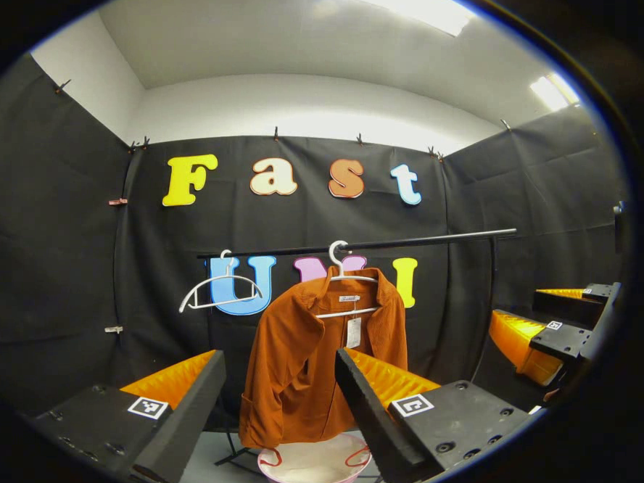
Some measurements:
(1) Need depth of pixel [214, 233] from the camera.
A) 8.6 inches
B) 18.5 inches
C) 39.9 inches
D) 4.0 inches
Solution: C
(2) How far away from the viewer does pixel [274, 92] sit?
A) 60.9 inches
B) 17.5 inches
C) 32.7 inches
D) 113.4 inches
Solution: A
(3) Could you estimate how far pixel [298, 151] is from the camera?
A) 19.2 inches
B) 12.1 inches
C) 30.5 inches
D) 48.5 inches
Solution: D
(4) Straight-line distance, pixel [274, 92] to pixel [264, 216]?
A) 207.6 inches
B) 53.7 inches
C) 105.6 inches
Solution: B
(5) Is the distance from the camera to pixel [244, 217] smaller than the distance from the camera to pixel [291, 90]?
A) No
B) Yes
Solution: B
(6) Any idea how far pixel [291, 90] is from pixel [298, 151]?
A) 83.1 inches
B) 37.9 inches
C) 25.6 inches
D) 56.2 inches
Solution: B
